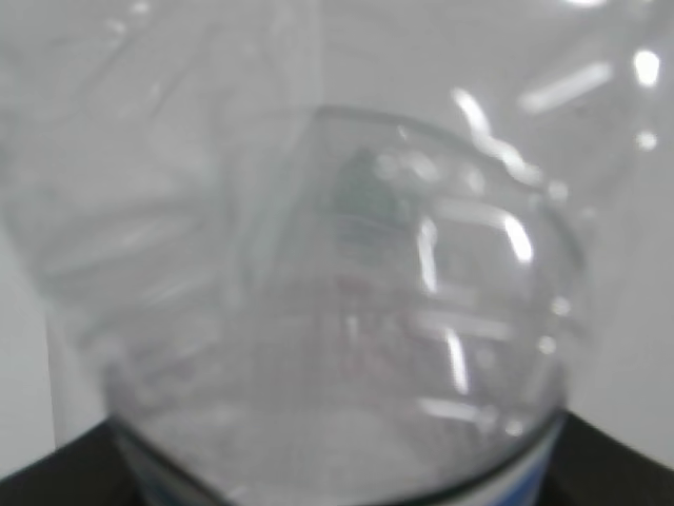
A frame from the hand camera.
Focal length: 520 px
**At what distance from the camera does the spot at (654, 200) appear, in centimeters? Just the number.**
33.8

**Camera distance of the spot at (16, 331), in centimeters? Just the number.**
36.8

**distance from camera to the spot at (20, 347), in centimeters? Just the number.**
36.6

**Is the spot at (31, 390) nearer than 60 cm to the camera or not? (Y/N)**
Y

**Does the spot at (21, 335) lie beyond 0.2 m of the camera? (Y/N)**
Y

